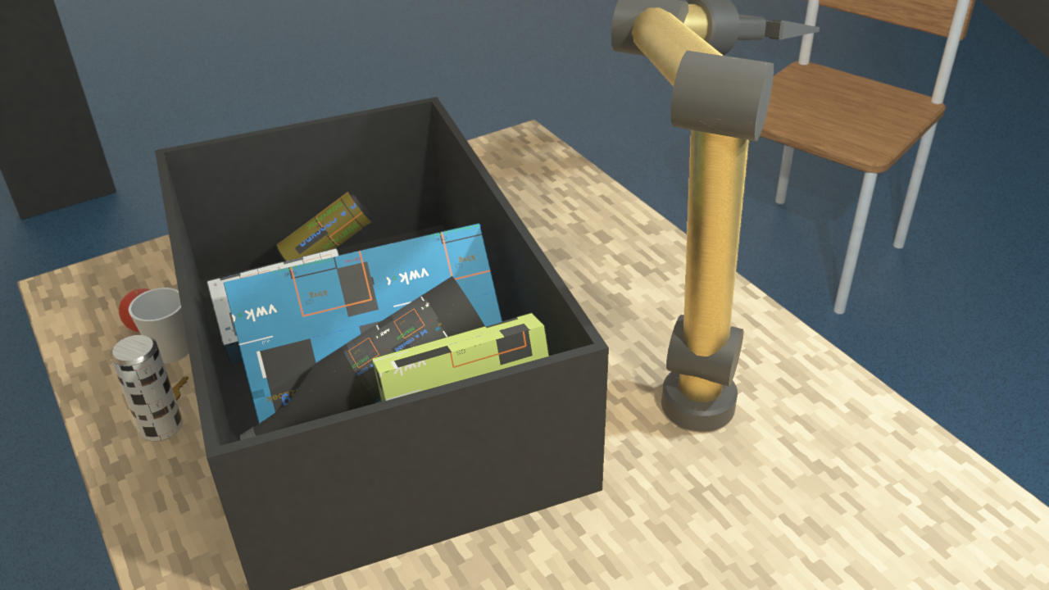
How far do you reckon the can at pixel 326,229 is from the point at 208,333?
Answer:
0.7 feet
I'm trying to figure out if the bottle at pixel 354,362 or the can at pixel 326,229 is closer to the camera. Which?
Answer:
The bottle
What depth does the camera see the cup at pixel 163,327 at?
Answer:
4.2 feet
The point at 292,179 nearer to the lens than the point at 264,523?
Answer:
No
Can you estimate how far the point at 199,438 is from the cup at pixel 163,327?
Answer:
0.5 feet
